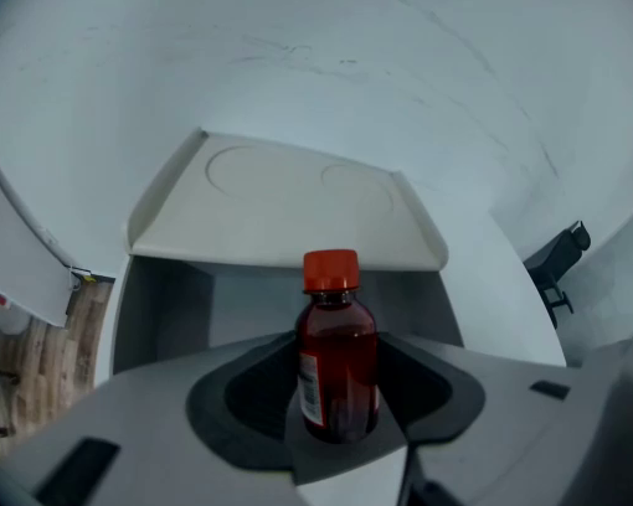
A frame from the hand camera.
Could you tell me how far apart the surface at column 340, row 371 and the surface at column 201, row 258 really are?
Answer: Around 3.5 inches.
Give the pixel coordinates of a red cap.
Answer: column 329, row 270
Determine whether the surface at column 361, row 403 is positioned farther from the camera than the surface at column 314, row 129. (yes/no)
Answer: no
